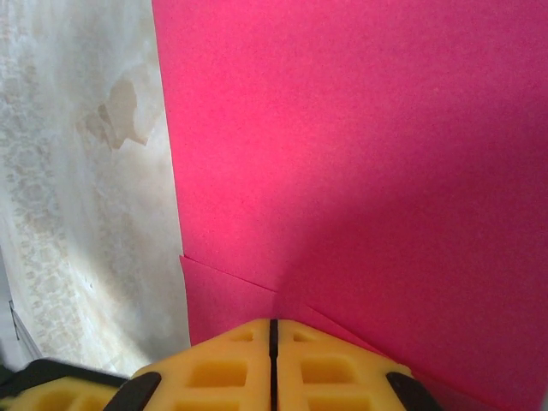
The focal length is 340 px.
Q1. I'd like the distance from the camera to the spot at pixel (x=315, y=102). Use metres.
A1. Roughly 0.074 m from the viewpoint.

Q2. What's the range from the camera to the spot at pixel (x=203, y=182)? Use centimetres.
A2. The spot at pixel (x=203, y=182) sits about 10.6 cm away.

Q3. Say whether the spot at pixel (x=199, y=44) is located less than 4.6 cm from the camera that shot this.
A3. no

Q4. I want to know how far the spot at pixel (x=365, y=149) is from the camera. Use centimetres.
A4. The camera is 6.8 cm from the spot at pixel (x=365, y=149).

